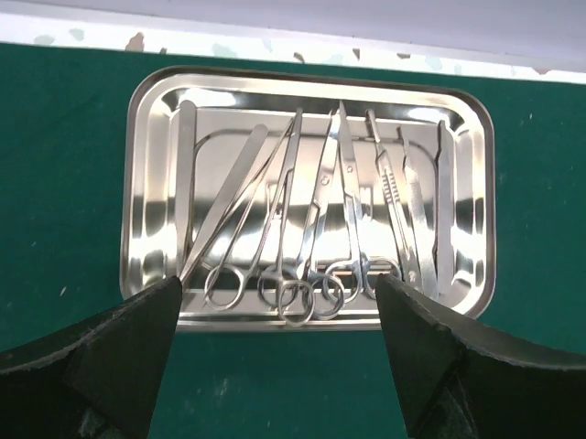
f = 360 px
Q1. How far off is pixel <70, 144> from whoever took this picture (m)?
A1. 0.221 m

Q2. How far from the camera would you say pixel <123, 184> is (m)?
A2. 0.224 m

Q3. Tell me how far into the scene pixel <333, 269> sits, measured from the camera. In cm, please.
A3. 23.7 cm

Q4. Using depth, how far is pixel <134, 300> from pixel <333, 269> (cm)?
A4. 14.5 cm

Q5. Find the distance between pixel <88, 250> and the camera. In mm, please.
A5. 219 mm

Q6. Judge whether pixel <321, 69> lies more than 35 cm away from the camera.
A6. no

